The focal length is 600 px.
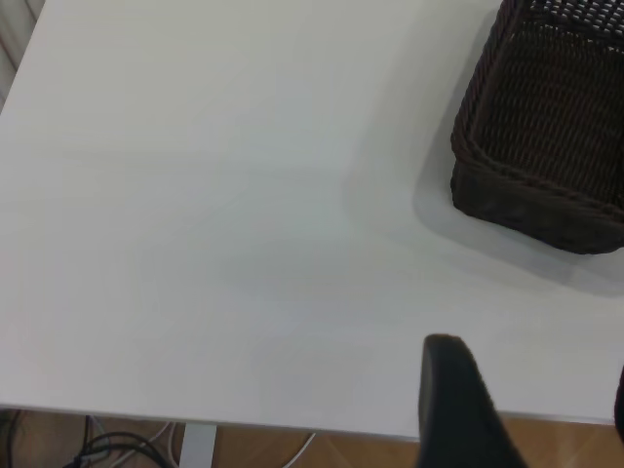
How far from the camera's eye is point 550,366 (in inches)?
18.87

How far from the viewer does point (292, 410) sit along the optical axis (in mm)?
454

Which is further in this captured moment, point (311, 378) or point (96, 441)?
point (96, 441)

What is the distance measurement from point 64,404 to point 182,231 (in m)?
0.16

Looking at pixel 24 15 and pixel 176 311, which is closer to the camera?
pixel 176 311

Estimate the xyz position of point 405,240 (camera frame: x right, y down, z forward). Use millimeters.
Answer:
(76, -1, 524)

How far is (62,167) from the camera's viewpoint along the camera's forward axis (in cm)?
53.9

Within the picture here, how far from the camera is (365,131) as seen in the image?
575 millimetres

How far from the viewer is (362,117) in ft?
1.91

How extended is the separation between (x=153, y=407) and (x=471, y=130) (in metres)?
0.32

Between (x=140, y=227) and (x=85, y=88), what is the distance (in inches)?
6.51

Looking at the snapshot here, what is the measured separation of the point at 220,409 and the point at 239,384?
0.02 meters

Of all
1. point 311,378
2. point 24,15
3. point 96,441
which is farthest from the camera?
point 96,441

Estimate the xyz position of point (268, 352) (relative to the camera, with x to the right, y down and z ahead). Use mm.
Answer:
(-40, 88, 473)

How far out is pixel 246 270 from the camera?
50.4 centimetres

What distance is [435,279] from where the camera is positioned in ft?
1.67

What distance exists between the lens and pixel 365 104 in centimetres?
58.8
